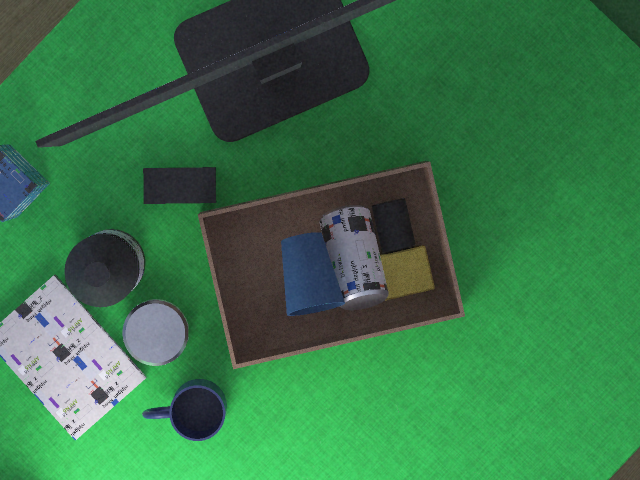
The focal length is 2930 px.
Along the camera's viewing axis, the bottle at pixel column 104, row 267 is 3.50 m out.
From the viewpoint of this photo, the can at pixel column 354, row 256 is 3.71 m away.
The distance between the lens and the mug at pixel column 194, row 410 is 3.82 m.
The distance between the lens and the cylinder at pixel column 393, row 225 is 3.77 m.
